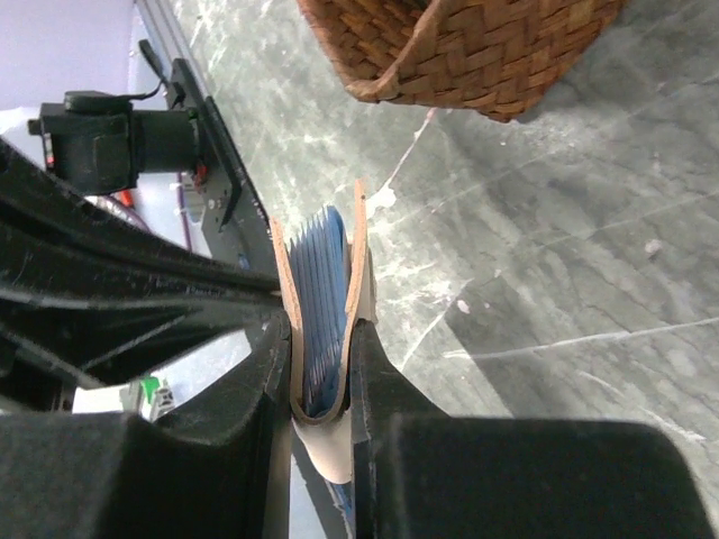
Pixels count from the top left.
Is it the spot at pixel (453, 149) or the spot at pixel (348, 273) that's closer to the camera?
The spot at pixel (348, 273).
From the camera, how far is the spot at pixel (408, 91)?
6.2 in.
Find the distance between the spot at pixel (393, 409) and the camera.
3.1 in.
